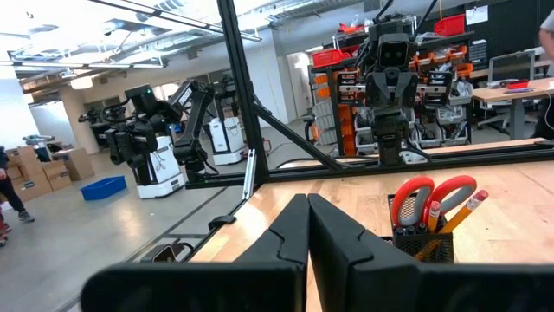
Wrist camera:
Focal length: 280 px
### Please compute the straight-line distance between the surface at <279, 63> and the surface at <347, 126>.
Estimated: 3.09 meters.

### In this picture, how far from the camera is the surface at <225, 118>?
It's 3.89 meters away.

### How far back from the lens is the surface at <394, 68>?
I'd say 0.48 meters.

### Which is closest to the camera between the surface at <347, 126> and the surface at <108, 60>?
The surface at <347, 126>, it seems.

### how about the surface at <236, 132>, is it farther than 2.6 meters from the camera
yes

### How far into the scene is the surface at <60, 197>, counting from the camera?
About 4.88 meters.

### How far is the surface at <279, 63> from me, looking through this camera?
Around 5.05 meters.

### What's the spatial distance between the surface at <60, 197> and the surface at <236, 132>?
It comes to 3.55 meters.

